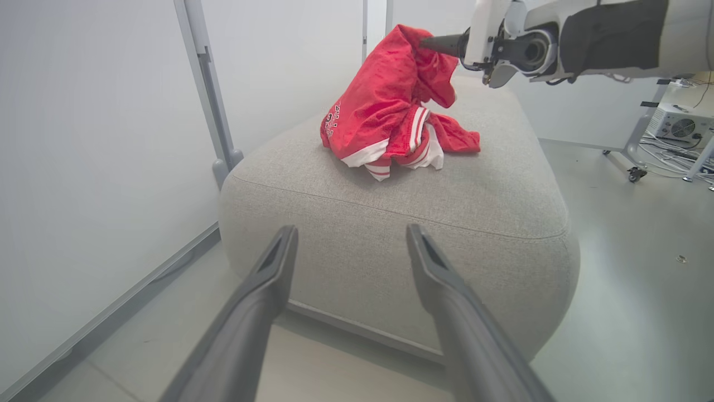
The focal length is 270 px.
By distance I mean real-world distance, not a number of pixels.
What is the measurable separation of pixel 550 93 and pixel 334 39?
41.26 inches

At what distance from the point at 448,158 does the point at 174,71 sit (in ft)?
1.962

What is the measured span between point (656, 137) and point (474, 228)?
1.733m

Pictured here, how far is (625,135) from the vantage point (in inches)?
48.70

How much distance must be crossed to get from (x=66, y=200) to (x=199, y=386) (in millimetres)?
604

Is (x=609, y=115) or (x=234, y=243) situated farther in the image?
(x=609, y=115)

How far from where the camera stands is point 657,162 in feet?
3.981

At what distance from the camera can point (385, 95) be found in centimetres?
35.9

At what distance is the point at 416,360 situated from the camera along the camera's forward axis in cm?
52.9

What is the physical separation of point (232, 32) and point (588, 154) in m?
1.686

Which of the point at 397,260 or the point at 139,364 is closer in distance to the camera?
the point at 397,260

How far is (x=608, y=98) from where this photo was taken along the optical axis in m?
1.193

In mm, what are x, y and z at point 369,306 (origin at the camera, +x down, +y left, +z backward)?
(144, -18, -418)

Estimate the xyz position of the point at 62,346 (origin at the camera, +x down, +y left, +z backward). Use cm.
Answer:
(24.5, 54.3, -46.1)

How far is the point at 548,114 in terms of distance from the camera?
4.341 feet

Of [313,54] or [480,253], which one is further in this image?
[313,54]

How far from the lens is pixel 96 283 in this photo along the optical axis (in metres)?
0.504

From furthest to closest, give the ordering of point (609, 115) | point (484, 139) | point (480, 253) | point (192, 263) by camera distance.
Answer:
point (609, 115)
point (192, 263)
point (484, 139)
point (480, 253)

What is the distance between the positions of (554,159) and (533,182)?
1.184 metres

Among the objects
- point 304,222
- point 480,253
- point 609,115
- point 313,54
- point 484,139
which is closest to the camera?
point 480,253

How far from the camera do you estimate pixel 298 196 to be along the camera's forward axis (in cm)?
40.0

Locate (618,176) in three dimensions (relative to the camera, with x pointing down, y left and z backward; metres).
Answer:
(-0.164, -1.165, -1.169)

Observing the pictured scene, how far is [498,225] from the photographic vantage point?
1.067 ft
